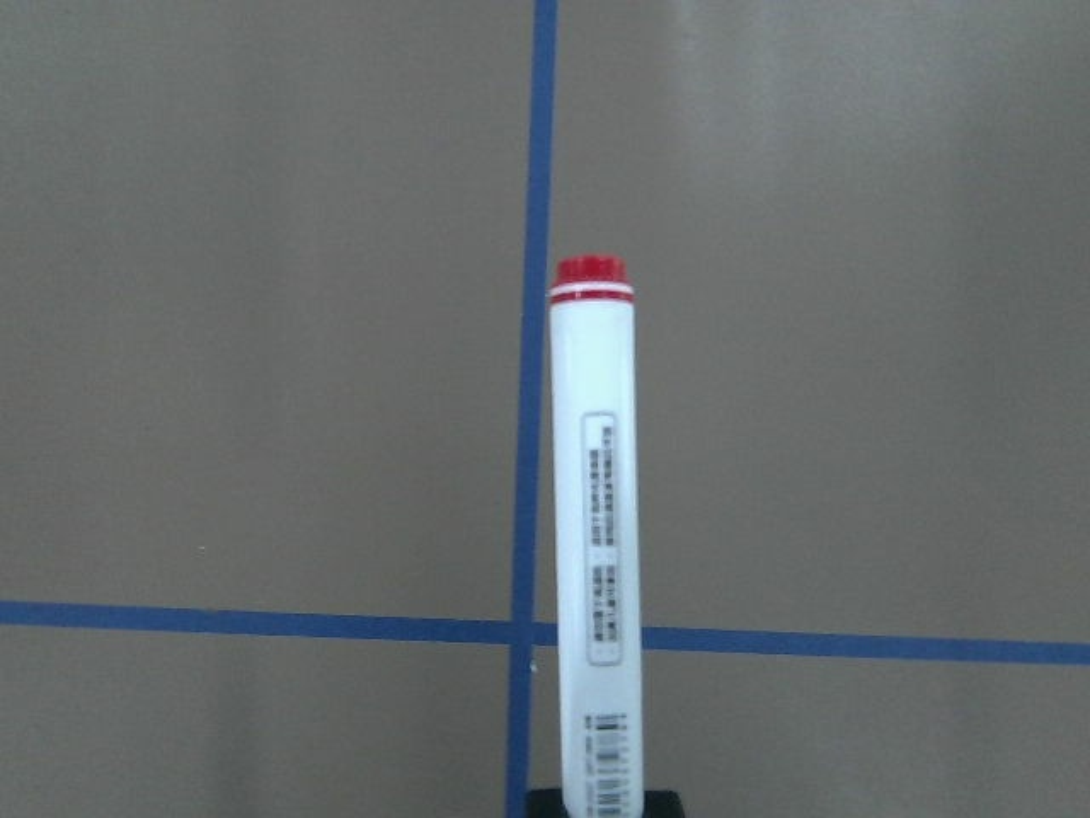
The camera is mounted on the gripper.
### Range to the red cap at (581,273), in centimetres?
Approx. 14 cm.

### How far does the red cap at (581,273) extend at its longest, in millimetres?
Approx. 12 mm.

